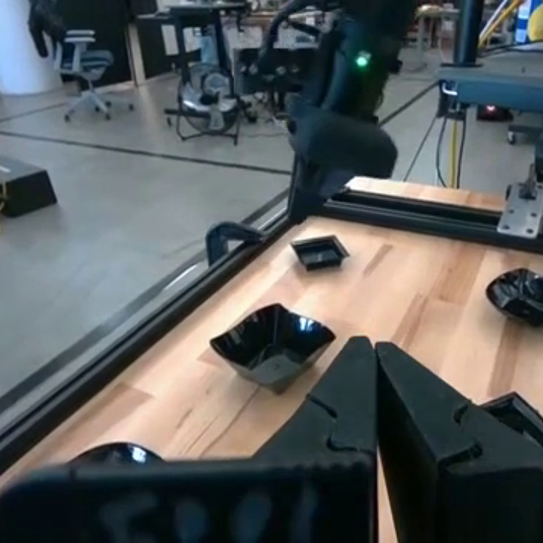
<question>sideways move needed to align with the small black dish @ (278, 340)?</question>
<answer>left 6.4cm</answer>
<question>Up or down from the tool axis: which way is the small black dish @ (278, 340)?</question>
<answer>down</answer>
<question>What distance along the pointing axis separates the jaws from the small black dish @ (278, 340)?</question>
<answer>31.1cm</answer>
